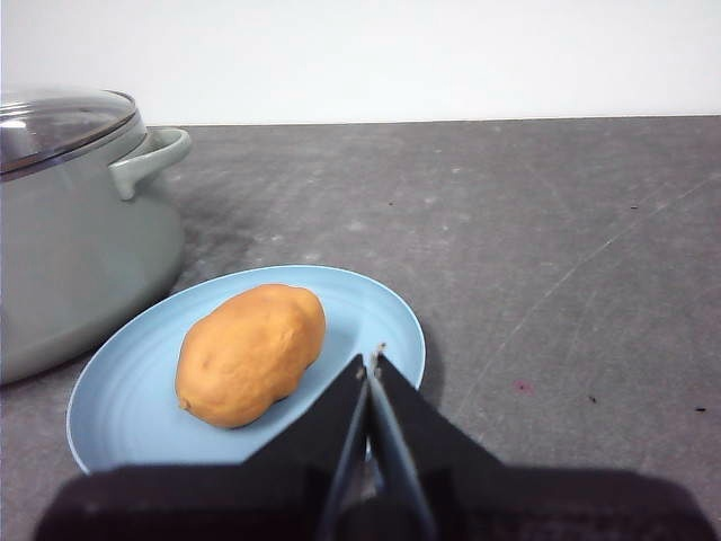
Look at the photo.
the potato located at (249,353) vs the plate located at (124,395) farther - the plate
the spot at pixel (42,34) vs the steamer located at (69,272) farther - the spot at pixel (42,34)
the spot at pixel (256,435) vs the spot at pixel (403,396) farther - the spot at pixel (256,435)
